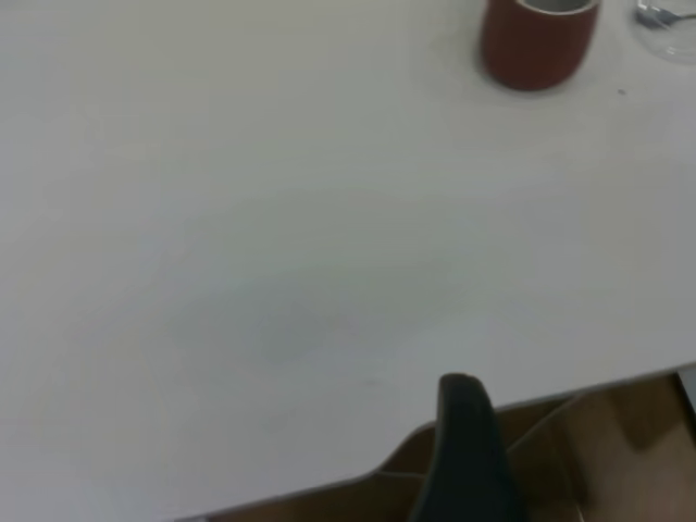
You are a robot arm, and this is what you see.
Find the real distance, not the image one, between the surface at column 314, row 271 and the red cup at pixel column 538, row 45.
24.7 cm
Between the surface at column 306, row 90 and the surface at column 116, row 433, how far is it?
31.3 cm
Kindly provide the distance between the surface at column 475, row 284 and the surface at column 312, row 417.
15.5 cm
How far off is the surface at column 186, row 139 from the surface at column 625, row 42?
39.5 cm
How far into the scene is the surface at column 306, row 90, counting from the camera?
57.1 cm
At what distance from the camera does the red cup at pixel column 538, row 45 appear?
52.1 cm
